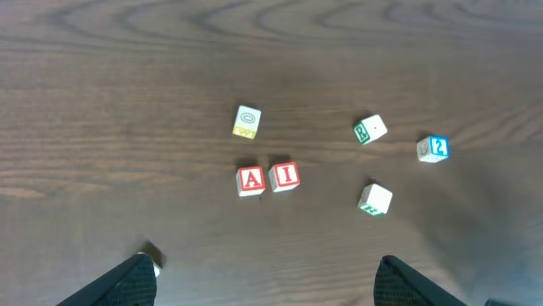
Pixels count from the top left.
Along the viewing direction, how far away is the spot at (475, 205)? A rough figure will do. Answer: 20 inches
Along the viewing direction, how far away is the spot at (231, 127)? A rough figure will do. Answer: 18 inches
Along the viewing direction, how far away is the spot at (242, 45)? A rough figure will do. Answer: 20 inches
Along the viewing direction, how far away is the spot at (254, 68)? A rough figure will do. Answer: 19 inches
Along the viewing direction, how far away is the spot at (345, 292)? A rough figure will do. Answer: 16 inches
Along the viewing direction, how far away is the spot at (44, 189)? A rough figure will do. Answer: 15 inches
